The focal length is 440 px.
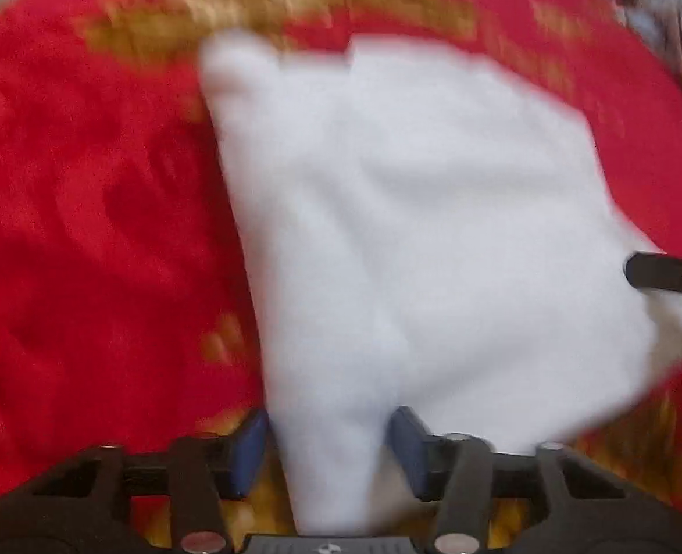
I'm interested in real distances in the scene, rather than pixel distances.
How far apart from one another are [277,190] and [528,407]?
137 mm

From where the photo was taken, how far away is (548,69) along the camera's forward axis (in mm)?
480

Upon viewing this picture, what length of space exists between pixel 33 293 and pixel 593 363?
28.0 centimetres

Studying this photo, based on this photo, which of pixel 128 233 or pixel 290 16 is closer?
pixel 128 233

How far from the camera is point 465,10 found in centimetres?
53.3

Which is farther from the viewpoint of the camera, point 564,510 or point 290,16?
point 290,16

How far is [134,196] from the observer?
224 mm

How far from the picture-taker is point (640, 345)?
19.1cm

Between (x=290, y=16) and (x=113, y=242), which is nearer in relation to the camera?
(x=113, y=242)

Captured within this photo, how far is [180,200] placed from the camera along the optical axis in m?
0.229

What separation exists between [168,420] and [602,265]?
23.1 cm

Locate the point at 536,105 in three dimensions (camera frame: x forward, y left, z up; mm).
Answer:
(250, -128, 115)

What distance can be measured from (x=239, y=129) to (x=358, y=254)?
7.6 centimetres

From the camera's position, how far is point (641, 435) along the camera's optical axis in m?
0.207

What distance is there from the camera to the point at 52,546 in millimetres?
46

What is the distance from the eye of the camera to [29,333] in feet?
0.548

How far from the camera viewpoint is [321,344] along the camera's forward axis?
149 mm

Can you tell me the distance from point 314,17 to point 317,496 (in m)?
0.447

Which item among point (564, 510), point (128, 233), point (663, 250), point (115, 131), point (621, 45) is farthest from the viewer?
point (621, 45)

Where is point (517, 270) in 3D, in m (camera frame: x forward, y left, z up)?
(0.191, -0.083, 0.004)

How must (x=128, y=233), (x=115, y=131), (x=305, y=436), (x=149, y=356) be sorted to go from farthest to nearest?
(x=115, y=131)
(x=128, y=233)
(x=149, y=356)
(x=305, y=436)

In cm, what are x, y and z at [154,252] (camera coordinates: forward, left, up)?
(20.7, 9.5, 1.4)

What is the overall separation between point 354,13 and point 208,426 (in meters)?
0.456
